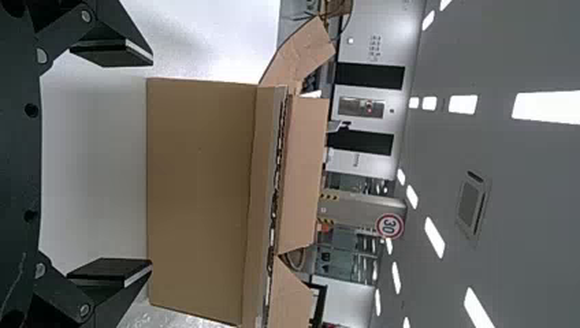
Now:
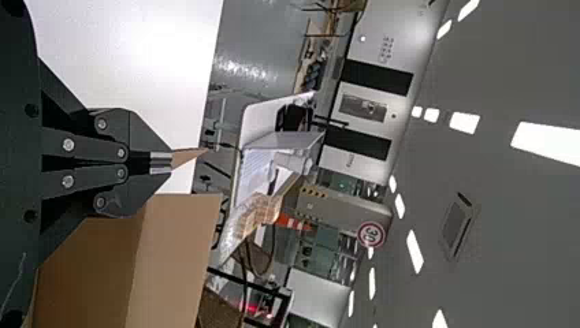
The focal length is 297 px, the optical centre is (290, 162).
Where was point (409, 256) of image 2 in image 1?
[429, 242]
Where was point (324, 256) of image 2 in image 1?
[344, 259]
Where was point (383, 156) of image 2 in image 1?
[388, 151]
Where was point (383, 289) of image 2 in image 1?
[408, 279]
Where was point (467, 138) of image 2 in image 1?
[467, 119]
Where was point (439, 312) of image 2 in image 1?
[469, 290]
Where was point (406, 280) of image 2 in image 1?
[431, 266]
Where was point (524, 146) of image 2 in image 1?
[525, 116]
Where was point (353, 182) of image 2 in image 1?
[361, 182]
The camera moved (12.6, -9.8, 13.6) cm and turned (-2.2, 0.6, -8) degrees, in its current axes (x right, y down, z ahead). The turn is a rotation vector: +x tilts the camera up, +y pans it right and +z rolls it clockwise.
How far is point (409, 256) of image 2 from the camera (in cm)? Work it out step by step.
In image 1: (429, 242)
Lens distortion: small
With the camera's turn undone = (429, 242) rotated by (2.2, -0.6, 8) degrees = (412, 248)
Disparity in y = 248 - 256 = -8 px, too small to triangulate
Depth by eye ≈ 548.4 cm
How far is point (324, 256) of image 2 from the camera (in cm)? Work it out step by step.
In image 1: (344, 259)
Lens distortion: small
With the camera's turn undone = (344, 259) rotated by (2.2, -0.6, 8) degrees = (327, 253)
Disparity in x = 327 - 324 = 3 px, too small to triangulate
Depth by eye ≈ 988.9 cm
